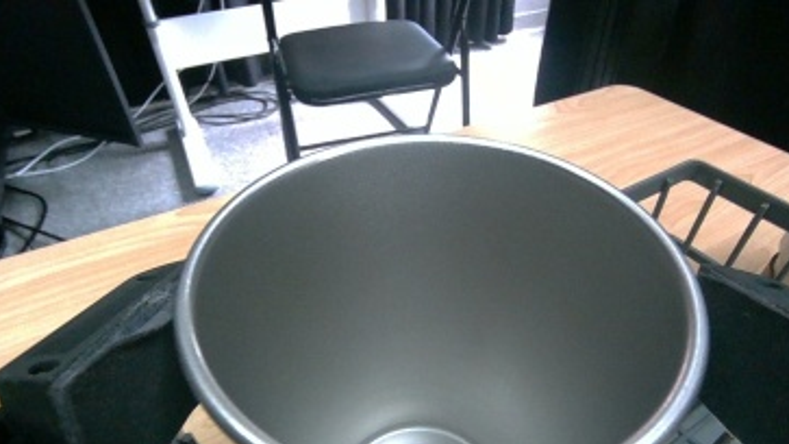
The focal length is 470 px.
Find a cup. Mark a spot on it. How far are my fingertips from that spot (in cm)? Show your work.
Where the fingertips would meet: pixel (442, 293), depth ≈ 11.4 cm
Cup: pixel (435, 327), depth ≈ 13.1 cm
Forward = object depth − fingertip depth = 13.1 − 11.4 = 1.7 cm
Right of the fingertips ≈ 0.0 cm
Down from the fingertips ≈ 1.1 cm
Total distance = √(forward² + right² + down²) = √(1.7² + 0.0² + 1.1²) = 2.0 cm
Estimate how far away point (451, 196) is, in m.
0.117
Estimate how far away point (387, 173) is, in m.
0.114
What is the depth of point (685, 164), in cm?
20.7
